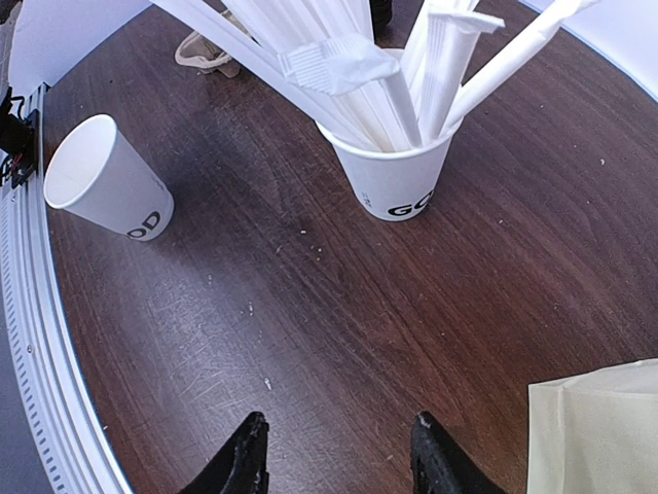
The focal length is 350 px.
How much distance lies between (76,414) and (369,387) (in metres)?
0.30

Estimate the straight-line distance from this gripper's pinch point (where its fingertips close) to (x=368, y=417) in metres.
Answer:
0.15

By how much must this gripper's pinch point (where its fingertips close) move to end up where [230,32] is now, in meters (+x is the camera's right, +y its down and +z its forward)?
(-0.045, -0.143, 0.032)

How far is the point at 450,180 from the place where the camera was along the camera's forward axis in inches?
11.00

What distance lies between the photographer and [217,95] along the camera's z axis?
37.0 centimetres

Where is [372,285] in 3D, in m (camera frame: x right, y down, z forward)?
(0.029, 0.031, 0.261)

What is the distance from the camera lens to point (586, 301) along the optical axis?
0.22 meters

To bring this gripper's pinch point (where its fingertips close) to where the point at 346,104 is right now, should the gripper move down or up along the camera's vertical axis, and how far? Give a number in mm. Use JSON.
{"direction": "up", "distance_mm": 122}

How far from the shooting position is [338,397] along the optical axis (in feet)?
0.78

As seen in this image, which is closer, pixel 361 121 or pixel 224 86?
pixel 361 121

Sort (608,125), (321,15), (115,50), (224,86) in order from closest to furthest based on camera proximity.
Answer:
(321,15)
(608,125)
(224,86)
(115,50)

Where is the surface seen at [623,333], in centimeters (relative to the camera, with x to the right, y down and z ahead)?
(23.3, 7.2, 20.7)

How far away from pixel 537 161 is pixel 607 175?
0.08 m

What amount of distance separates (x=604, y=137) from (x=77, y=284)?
0.58 m

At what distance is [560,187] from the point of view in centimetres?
25.8

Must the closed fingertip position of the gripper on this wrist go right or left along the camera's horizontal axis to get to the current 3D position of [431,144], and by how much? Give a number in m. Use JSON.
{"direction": "right", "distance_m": 0.048}

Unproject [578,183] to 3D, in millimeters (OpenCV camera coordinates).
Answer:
(219, -54, 256)

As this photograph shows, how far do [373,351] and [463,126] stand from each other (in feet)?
0.70

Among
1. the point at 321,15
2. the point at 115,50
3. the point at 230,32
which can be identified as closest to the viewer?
the point at 230,32

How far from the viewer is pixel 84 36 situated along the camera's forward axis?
524 millimetres

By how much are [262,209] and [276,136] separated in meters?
0.08

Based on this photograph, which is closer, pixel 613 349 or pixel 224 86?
pixel 613 349

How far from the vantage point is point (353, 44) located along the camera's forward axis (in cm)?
7.9

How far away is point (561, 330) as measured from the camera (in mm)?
221

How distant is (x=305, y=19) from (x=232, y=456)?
6.82 inches

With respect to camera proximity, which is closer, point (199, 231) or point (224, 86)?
point (199, 231)

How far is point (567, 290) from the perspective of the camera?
230 mm
